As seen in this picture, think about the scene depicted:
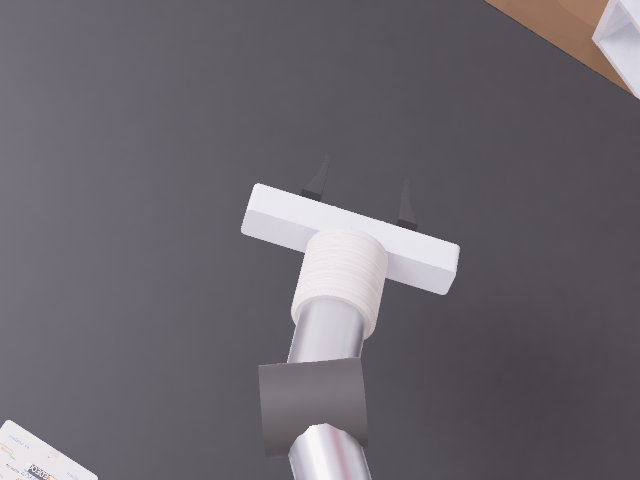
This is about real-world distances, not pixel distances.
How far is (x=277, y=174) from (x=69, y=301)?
19.5cm

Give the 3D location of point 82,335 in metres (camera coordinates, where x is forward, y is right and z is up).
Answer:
(1.192, -0.187, -0.075)

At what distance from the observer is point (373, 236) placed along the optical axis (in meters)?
1.005

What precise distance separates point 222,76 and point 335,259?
0.332m

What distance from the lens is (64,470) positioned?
116.4 cm

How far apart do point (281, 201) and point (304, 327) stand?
104mm

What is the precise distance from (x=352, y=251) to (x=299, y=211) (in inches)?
2.11

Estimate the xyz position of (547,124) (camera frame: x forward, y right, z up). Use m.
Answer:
(1.239, 0.186, 0.095)

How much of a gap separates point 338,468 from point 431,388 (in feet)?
1.023

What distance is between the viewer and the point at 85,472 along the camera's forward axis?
45.81 inches

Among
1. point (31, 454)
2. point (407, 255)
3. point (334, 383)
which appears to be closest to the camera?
point (334, 383)

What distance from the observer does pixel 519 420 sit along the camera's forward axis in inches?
46.29

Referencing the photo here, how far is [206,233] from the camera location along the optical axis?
1.214 m

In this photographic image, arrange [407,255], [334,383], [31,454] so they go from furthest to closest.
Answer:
[31,454] > [407,255] > [334,383]

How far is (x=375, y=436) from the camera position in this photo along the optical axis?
3.846ft

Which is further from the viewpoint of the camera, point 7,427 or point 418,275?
point 7,427

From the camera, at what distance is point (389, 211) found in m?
1.219

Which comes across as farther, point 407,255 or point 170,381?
point 170,381

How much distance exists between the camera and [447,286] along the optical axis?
39.92 inches

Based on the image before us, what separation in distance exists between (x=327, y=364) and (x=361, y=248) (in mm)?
99

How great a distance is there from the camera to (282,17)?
1.263 meters

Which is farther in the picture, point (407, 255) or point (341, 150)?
point (341, 150)

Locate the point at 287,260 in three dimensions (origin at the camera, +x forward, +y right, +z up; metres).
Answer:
(1.209, -0.026, -0.016)
